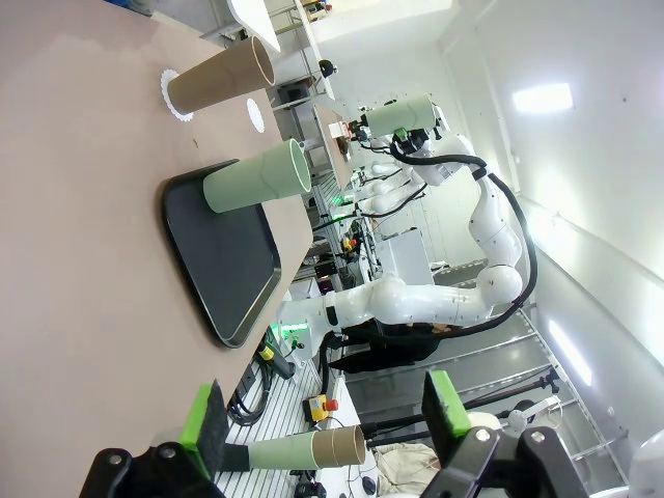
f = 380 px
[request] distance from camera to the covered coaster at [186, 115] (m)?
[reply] Maybe 0.57 metres.
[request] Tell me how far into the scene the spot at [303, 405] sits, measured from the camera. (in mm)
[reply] That's 1111 millimetres.
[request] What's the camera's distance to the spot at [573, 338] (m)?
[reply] The depth is 3.35 metres.
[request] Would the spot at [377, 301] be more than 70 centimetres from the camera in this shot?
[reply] yes
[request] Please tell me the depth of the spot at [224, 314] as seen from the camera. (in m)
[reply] Depth: 0.54 metres.
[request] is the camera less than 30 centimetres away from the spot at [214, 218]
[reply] no
